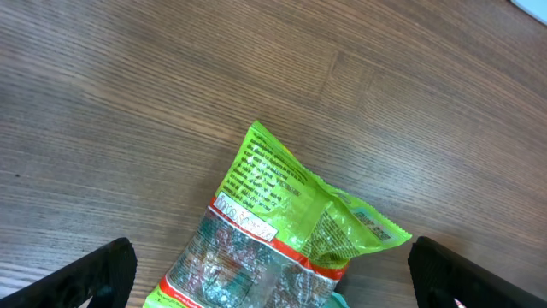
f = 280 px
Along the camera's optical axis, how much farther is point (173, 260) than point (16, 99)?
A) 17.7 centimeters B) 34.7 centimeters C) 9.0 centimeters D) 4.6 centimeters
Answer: D) 4.6 centimeters
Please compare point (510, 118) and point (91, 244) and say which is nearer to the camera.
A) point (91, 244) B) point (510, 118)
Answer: A) point (91, 244)
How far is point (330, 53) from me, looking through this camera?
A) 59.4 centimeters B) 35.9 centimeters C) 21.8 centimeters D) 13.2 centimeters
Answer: C) 21.8 centimeters
